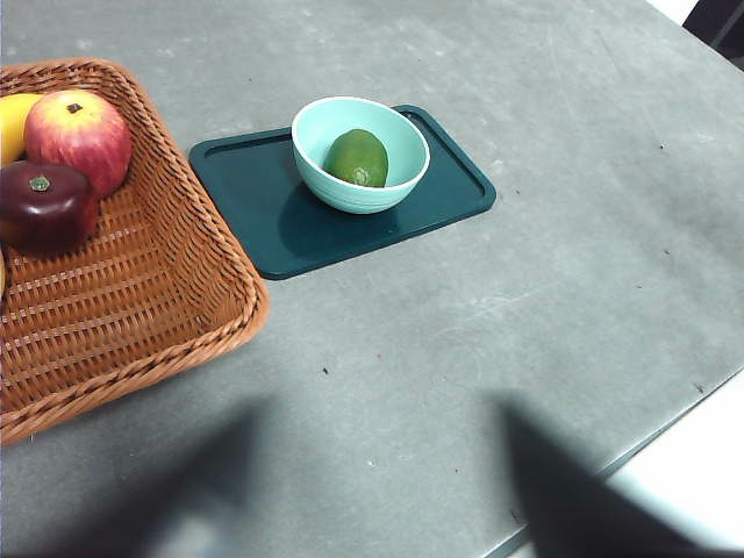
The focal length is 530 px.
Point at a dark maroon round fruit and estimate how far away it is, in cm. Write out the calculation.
Location: (44, 205)
Endpoints: (48, 164), (48, 252)
Span in pixels = 252 − 164 = 88 px
Real span ≈ 5.7 cm
Depth = focal length × real span ÷ span in pixels = 530 × 5.7 ÷ 88 = 34.3 cm
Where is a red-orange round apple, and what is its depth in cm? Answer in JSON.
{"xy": [79, 138], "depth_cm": 36.1}
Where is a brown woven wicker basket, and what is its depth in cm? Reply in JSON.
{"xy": [141, 303], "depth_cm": 36.6}
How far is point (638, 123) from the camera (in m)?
0.699
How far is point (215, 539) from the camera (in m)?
0.090
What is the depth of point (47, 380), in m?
0.321
